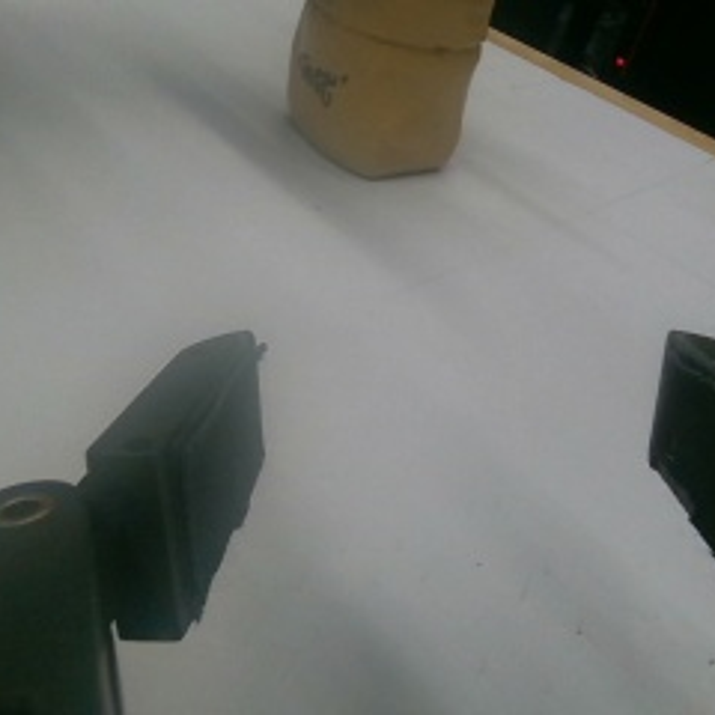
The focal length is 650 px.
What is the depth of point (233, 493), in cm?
8.9
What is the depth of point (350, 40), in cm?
25.0
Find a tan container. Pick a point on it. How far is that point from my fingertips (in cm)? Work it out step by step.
Where the fingertips would meet: at (458, 394), depth ≈ 11.2 cm
Tan container: at (379, 90), depth ≈ 25.7 cm
Forward = object depth − fingertip depth = 25.7 − 11.2 = 14.5 cm
Right of the fingertips ≈ -2.0 cm
Down from the fingertips ≈ -11.2 cm
Straight-line distance = √(forward² + right² + down²) = √(14.5² + (-2.0)² + (-11.2)²) = 18.4 cm
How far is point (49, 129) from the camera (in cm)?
25.8
